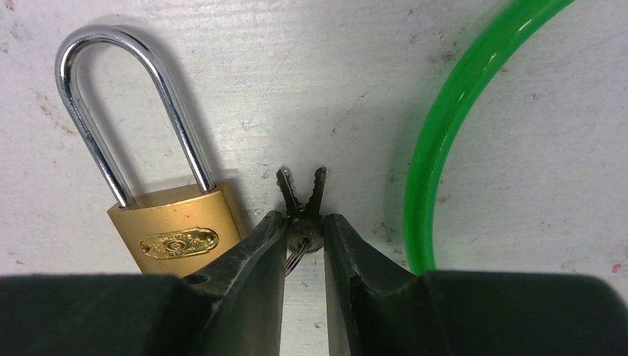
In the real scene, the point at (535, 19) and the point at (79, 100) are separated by 16.7 centimetres, point to point.
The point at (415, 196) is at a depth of 13.0 centimetres.
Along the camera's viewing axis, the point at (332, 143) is 13.4 centimetres out.
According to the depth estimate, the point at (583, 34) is 11.0 centimetres from the camera.
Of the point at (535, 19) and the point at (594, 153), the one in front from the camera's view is the point at (535, 19).
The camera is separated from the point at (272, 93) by 12.7 centimetres.
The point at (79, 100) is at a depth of 12.8 centimetres.
